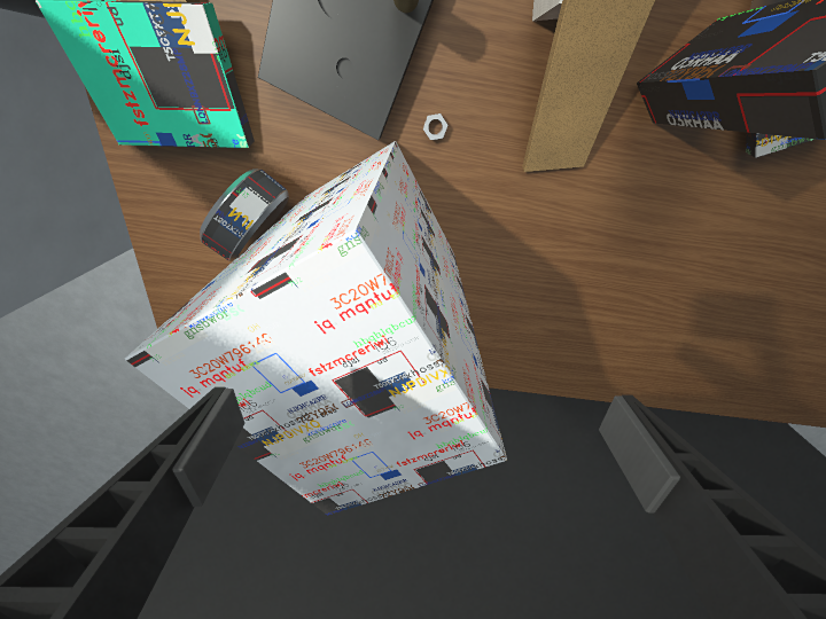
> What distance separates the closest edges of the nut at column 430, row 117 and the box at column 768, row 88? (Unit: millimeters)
Roughly 164mm.
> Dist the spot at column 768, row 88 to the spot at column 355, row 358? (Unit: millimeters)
Roughly 268mm.
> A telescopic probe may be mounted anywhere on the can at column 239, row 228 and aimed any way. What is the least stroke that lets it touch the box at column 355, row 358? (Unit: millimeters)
Roughly 10mm.
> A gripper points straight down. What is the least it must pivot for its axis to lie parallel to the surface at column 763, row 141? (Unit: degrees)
Roughly 72°.
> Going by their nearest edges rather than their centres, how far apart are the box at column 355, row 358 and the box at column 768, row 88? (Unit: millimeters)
Roughly 204mm.
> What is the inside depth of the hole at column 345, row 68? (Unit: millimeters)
Roughly 3mm.
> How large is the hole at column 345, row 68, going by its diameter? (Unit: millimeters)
Roughly 14mm.
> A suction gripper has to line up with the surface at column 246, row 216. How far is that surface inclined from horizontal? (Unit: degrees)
Roughly 29°.
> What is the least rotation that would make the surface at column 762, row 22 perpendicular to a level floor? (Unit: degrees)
Roughly 0°.
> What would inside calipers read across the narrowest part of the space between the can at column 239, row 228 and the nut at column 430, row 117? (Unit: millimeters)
Roughly 135mm.
